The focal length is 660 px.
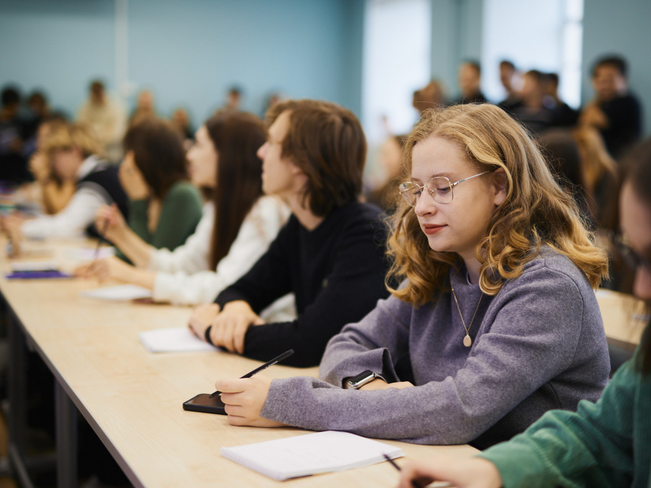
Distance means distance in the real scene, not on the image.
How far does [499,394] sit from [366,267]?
0.67m

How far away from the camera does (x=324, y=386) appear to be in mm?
1133

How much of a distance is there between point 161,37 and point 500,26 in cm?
510

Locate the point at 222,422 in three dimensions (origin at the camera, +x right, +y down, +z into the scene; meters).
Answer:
(-0.17, 0.30, 1.12)

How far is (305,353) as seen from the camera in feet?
4.88

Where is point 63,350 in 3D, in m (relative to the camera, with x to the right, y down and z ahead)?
(-0.61, 0.25, 1.55)

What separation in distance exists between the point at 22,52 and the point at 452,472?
996 cm

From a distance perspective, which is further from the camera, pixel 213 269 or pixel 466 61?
pixel 466 61

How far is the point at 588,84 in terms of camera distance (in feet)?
20.2

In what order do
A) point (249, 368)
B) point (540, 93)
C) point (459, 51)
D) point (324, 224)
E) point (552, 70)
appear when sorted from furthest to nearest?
point (459, 51) → point (552, 70) → point (540, 93) → point (324, 224) → point (249, 368)

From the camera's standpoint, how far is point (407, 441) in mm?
1045

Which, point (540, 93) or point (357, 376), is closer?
point (357, 376)

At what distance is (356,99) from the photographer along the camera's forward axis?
10601 millimetres

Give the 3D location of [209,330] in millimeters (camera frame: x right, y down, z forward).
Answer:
(-285, 213, 1639)

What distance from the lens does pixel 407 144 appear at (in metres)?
1.33

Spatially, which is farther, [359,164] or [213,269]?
[213,269]

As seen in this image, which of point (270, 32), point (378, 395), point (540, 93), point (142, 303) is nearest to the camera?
point (378, 395)

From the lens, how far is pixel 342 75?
10922mm

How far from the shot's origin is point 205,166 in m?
2.49

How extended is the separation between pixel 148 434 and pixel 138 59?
9.62 m

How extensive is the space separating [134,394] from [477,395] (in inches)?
25.3

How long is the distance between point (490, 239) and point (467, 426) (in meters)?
0.32

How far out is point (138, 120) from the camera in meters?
2.98
